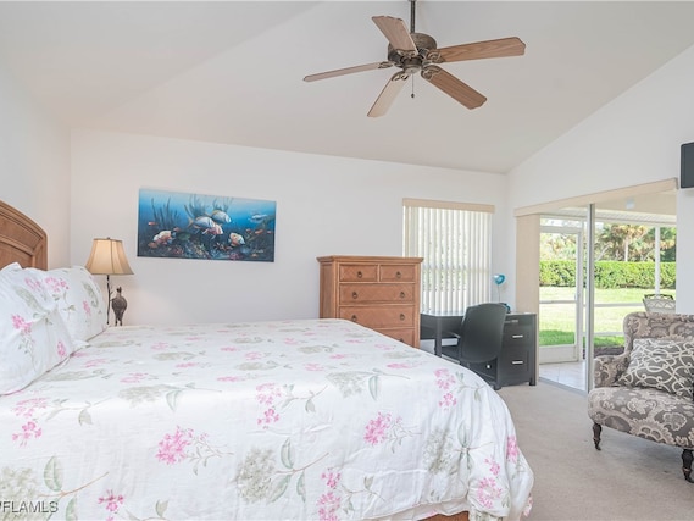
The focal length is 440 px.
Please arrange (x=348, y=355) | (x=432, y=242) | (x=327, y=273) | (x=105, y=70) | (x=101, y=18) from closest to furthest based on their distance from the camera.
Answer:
1. (x=348, y=355)
2. (x=101, y=18)
3. (x=105, y=70)
4. (x=327, y=273)
5. (x=432, y=242)

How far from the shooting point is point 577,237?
15.2 ft

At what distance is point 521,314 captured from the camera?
467 cm

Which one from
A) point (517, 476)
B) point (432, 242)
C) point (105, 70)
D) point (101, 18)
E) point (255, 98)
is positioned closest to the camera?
point (517, 476)

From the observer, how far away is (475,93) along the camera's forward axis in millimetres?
2525

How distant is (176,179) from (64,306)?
6.76ft

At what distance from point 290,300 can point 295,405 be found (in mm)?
2898

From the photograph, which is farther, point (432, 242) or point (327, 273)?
point (432, 242)

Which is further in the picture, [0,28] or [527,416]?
[527,416]

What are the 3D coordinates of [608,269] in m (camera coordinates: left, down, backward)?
(-2.63, 0.09, -4.28)

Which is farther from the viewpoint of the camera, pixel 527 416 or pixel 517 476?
pixel 527 416

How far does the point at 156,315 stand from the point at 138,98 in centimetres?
183

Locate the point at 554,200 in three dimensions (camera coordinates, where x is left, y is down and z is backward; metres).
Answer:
(-2.20, -0.63, -4.52)

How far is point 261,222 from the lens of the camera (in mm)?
4254

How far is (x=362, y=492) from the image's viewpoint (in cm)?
153

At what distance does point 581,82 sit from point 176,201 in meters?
3.67

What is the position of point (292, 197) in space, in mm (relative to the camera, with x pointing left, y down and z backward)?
(547, -638, -4400)

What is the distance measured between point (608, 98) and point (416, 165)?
191 centimetres

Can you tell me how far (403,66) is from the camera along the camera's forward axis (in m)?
2.32

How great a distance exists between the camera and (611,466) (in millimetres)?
2634

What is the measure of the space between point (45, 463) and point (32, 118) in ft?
8.25

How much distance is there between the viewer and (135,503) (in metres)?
1.35

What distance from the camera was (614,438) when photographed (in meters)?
3.06
